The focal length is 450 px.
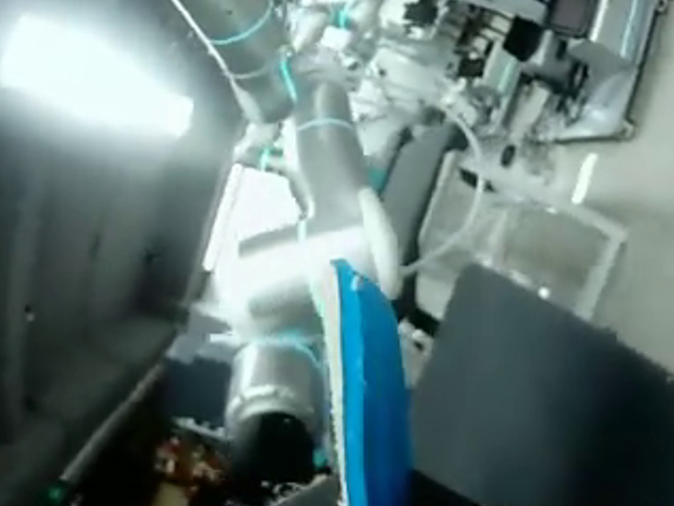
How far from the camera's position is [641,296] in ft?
3.835

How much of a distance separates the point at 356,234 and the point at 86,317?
4.289 metres

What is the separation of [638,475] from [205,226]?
5075 millimetres

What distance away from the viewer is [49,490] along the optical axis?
106.81 inches

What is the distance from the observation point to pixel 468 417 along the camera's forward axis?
512 mm

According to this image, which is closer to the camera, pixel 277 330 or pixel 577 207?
pixel 277 330

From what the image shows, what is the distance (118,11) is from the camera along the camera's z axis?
2583 mm

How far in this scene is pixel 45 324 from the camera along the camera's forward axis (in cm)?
320.6

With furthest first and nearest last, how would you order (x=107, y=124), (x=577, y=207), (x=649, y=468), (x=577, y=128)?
(x=107, y=124) → (x=577, y=128) → (x=577, y=207) → (x=649, y=468)

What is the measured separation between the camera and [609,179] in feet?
5.022

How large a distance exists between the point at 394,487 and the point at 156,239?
17.521ft

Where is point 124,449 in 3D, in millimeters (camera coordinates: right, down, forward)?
(-2363, 2037, 4156)

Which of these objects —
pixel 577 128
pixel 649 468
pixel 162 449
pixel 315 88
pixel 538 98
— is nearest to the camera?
pixel 649 468

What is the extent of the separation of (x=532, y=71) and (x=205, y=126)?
3.649 meters

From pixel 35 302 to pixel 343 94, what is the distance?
138.69 inches

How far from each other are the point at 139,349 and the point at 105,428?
3.237 feet

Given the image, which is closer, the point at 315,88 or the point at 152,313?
the point at 315,88

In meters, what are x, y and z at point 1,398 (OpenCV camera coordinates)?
(-2.645, 1.000, 2.634)

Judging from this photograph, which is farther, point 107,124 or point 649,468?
point 107,124

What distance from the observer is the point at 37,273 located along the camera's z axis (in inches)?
115.77

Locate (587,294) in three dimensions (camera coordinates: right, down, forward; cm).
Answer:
(88.0, 12.7, 140.6)

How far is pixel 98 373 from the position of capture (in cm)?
376.0

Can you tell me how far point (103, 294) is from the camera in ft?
13.446
